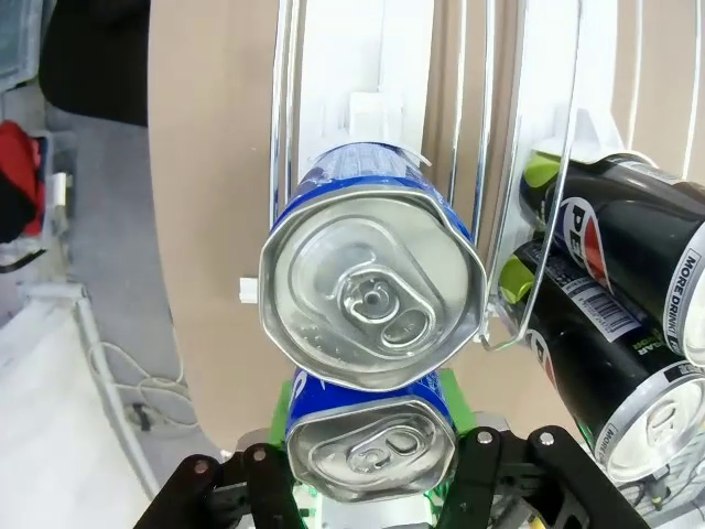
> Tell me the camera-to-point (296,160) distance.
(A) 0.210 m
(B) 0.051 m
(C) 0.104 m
A
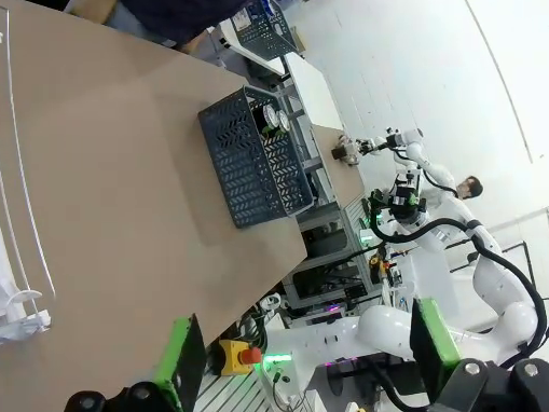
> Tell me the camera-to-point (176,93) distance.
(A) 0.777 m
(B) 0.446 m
A
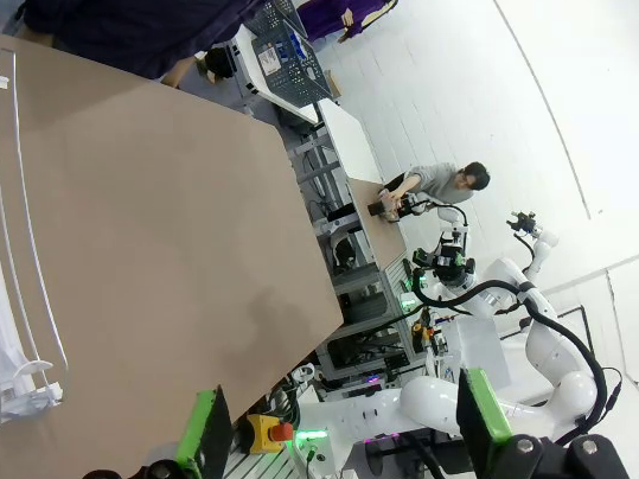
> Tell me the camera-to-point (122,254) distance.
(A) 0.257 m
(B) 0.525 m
B
